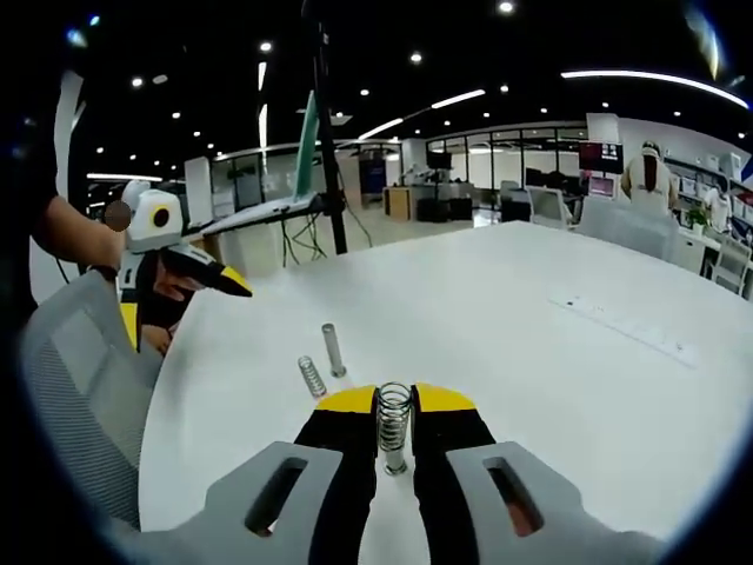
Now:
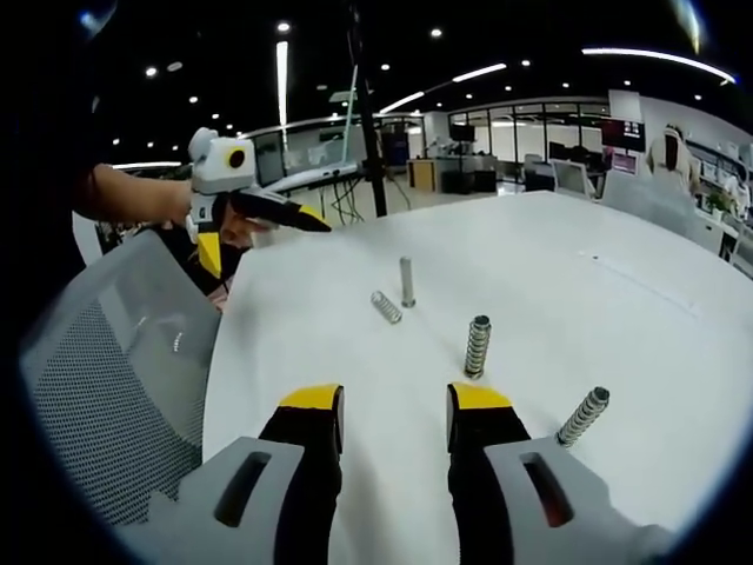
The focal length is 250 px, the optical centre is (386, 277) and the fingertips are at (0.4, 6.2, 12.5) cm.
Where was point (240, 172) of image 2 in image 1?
[165, 230]
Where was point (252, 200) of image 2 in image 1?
[179, 258]
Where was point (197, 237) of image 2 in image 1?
[120, 304]
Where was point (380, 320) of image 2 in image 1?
[307, 389]
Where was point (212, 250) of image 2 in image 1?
[129, 321]
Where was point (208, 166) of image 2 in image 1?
[136, 224]
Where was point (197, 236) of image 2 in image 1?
[120, 303]
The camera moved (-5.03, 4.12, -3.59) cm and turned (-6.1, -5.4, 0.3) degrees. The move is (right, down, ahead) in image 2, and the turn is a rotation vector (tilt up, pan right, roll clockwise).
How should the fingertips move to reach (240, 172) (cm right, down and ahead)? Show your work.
In image 1: (165, 230)
Lens distortion: too large to triangulate
Depth ≈ 21.8 cm
Right of the camera ≈ -15.6 cm
Down from the camera ≈ -11.3 cm
Offset = (right, down, depth) - fingertips = (-15.6, -11.3, 21.8) - (0.4, 6.2, 12.5) = (-16.0, -17.5, 9.3) cm
Between the fingers? no
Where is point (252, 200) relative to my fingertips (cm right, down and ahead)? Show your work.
In image 1: (179, 258)
Lens distortion: too large to triangulate
Depth ≈ 24.3 cm
Right of the camera ≈ -15.0 cm
Down from the camera ≈ -8.7 cm
Offset = (right, down, depth) - fingertips = (-15.0, -8.7, 24.3) - (0.4, 6.2, 12.5) = (-15.4, -14.9, 11.8) cm
Between the fingers? no
